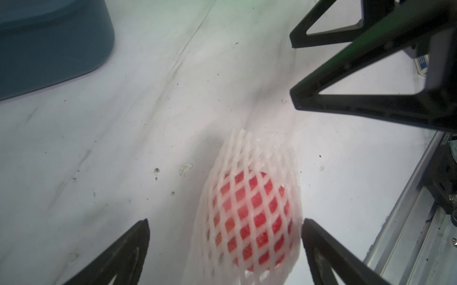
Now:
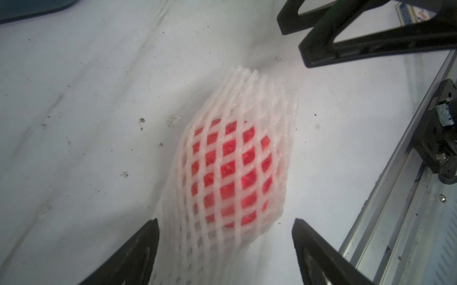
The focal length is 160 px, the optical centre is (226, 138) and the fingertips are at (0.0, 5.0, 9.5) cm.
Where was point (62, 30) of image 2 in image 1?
[92, 90]
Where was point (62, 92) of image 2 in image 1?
[90, 147]
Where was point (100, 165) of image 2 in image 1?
[120, 215]
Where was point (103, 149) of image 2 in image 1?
[122, 199]
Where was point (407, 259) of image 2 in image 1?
out of view
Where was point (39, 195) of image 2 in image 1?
[68, 244]
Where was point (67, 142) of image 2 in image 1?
[92, 194]
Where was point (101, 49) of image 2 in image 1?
[123, 105]
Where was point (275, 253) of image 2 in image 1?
out of view
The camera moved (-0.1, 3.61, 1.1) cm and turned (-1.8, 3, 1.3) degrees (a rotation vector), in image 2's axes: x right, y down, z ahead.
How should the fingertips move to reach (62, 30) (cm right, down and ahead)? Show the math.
In image 1: (92, 90)
Lens distortion: small
With the camera's turn undone = (92, 90) rotated by (1.8, -3, -1.3) degrees = (74, 85)
Parallax in y = 85 − 30 = 55 px
Pixels from centre = 85 − 138 = -53 px
Depth = (focal length × move down − pixels from centre × move ahead) / parallax = (160 × 3.61 − (-53) × 1.1) / 55 = (577.6 − (-58.3)) / 55 = 635.9 / 55 = 11.6 cm
Right of the camera ≈ -11.9 cm
Down from the camera ≈ -7.3 cm
From the fingertips = (right, down, depth) − fingertips = (-11.9, -7.3, 11.6) − (0.0, 5.0, 9.5) = (-11.9, -12.3, 2.1) cm
Between the fingers? no
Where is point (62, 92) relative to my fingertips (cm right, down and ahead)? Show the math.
In image 1: (90, 147)
Lens distortion: small
With the camera's turn undone = (90, 147) rotated by (1.8, -3, -1.3) degrees = (75, 146)
Parallax in y = 146 − 92 = 54 px
Pixels from centre = 146 − 138 = 8 px
Depth = (focal length × move down − pixels from centre × move ahead) / parallax = (160 × 3.61 − 8 × 1.1) / 54 = (577.6 − 8.8) / 54 = 568.8 / 54 = 10.5 cm
Right of the camera = (x − centre x) × depth / focal length = (62 − 226) × 10.5 / 160 = -10.8 cm
Down from the camera = (y − centre y) × depth / focal length = (92 − 138) × 10.5 / 160 = -3.0 cm
From the fingertips = (right, down, depth) − fingertips = (-10.8, -3.0, 10.5) − (0.0, 5.0, 9.5) = (-10.8, -8.0, 1.0) cm
Between the fingers? no
